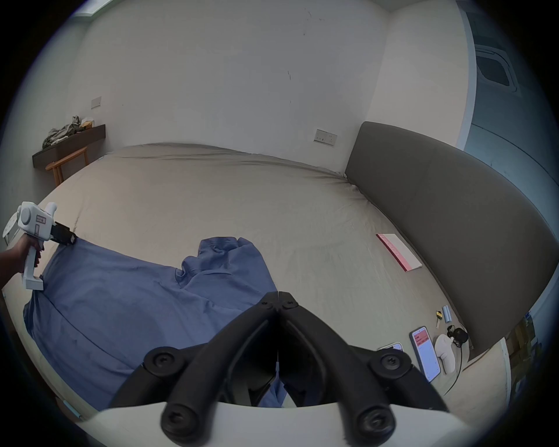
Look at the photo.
- Tell me the distance from the camera to the spot at (363, 340). Answer in a sentence.
- In this image, the depth of the spot at (363, 340) is roughly 26.5 cm.
- Along the viewing direction, how far away is the spot at (366, 235)? Answer in a sentence.
- The distance from the camera to the spot at (366, 235) is 60.0 cm.
- Work out how far the spot at (192, 100) is from the camera's viewpoint. Answer in a sentence.
- From the viewpoint of this photo, the spot at (192, 100) is 86.5 cm away.
- Next, the distance between the spot at (297, 218) and the spot at (363, 340). Answer in a sentence.
- The spot at (297, 218) and the spot at (363, 340) sit about 42.7 cm from each other.
- Depth-wise, how much farther is the spot at (369, 92) than the spot at (167, 218)? Answer in a sentence.
- Along the viewing axis, the spot at (369, 92) lies beyond the spot at (167, 218) by 49.9 cm.
- From where the camera stands, is the spot at (297, 218) or the spot at (164, 283) closer? Answer in a sentence.
- Of the two, the spot at (297, 218) and the spot at (164, 283), the one nearest the camera is the spot at (164, 283).
